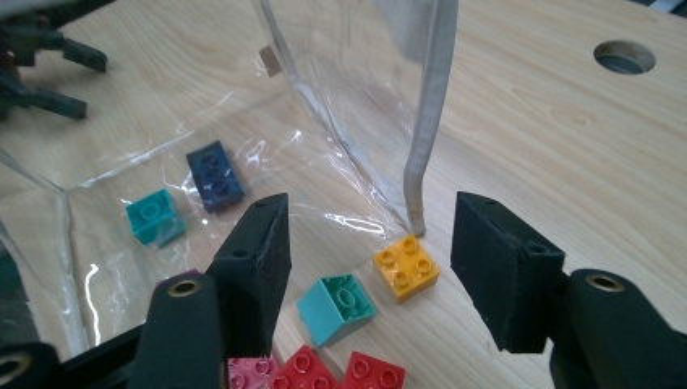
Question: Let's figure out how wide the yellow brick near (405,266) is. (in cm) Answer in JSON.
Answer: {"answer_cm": 3.1}

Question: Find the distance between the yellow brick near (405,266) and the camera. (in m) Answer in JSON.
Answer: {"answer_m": 0.222}

